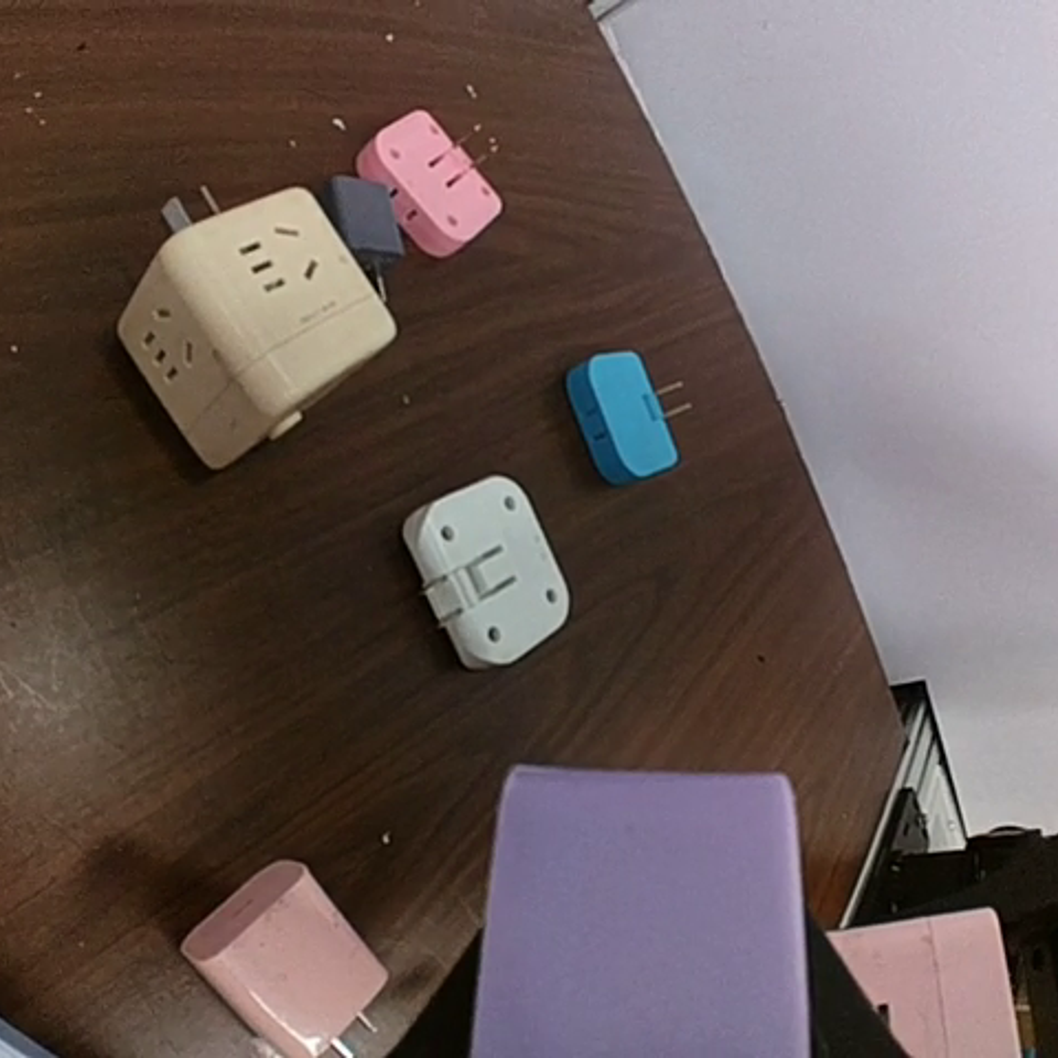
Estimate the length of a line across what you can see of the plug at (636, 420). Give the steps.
Actual span: about 6.6 cm
Edge pixels: (608, 353), (659, 472)
Apparent span = sqrt((659 - 608)^2 + (472 - 353)^2) = 129 px
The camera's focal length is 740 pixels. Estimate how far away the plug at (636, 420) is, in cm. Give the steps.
Depth = focal length * actual span / apparent span = 740 * 6.6 / 129 = 37.9 cm
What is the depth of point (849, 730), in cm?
53.1
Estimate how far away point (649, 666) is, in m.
0.36
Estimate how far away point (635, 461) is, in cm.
36.3
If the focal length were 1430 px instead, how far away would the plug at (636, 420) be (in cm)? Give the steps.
Depth = focal length * actual span / apparent span = 1430 * 6.6 / 129 = 73.2 cm
